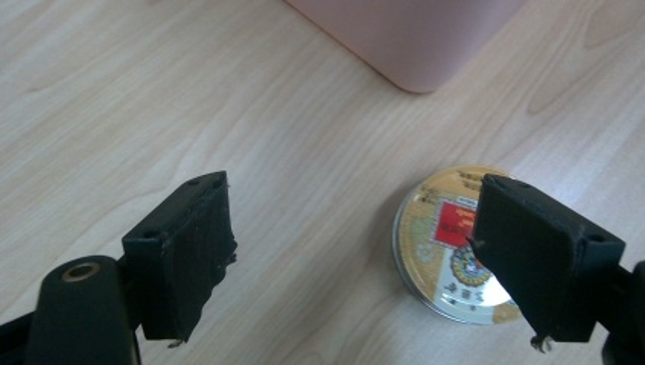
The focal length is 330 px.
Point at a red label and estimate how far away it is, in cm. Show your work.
Pixel: (458, 216)
Edges: (448, 244), (461, 207)
Size in the image = √((461 - 448)² + (244 - 207)²) = 39 px
Actual size ≈ 1.8 cm
Distance = focal length · actual size / size in the image = 330 · 1.8 / 39 = 15.2 cm
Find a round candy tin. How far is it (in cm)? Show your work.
Pixel: (454, 285)
Edges: (446, 170), (460, 322)
Size in the image = √((460 - 446)² + (322 - 170)²) = 153 px
Actual size ≈ 6.6 cm
Distance = focal length · actual size / size in the image = 330 · 6.6 / 153 = 14.2 cm
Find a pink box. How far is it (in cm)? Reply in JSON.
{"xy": [417, 38], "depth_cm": 15.4}
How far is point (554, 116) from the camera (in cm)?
18.3
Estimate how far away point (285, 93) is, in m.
0.19
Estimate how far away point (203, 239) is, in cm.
8.0
